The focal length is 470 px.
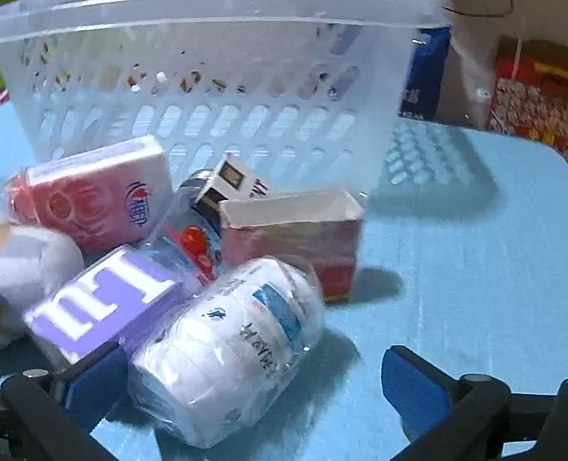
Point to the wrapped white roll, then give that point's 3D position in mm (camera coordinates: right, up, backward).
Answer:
(228, 345), at (-18, -37, -147)

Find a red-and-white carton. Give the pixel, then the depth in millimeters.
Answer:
[294, 232], 192 millimeters

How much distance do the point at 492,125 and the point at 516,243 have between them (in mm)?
772

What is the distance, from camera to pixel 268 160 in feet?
0.898

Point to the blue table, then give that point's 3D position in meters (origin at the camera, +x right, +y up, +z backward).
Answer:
(482, 273), at (0.108, -0.022, -0.237)

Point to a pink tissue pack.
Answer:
(99, 197)

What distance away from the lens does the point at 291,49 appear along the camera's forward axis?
0.226m

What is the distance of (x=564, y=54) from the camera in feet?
2.691

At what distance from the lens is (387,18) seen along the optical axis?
204 millimetres

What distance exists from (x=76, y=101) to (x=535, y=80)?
90.5 centimetres

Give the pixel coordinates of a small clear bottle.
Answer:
[193, 222]

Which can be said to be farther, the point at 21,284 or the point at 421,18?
the point at 421,18

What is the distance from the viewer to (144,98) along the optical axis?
24.5 cm

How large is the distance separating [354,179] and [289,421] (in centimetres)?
16.3

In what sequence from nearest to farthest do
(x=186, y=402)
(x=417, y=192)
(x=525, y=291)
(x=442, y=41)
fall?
(x=186, y=402) → (x=525, y=291) → (x=417, y=192) → (x=442, y=41)

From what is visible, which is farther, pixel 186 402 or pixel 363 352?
pixel 363 352

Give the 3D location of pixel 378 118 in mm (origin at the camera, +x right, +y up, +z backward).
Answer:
(54, 64, -257)

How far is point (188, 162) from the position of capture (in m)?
0.276

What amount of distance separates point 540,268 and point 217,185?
0.186 metres

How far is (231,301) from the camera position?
0.161 metres

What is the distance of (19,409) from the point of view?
7.0 centimetres

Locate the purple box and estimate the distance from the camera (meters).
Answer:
(105, 301), 0.161 meters

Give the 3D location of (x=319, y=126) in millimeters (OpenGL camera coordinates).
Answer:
(20, 58, -259)
